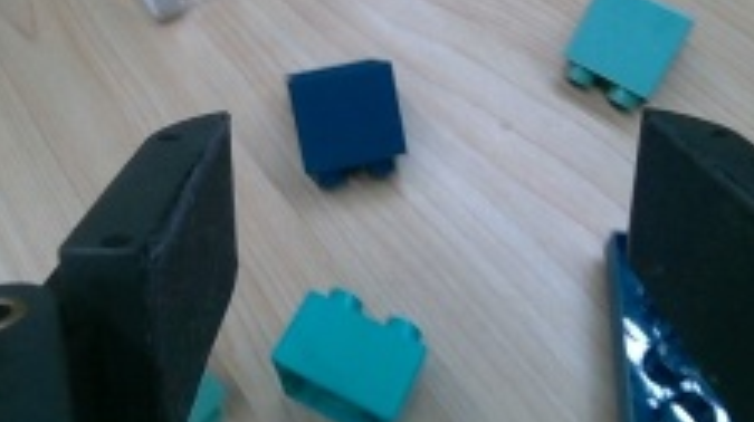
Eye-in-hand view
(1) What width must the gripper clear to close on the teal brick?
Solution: ~3 cm
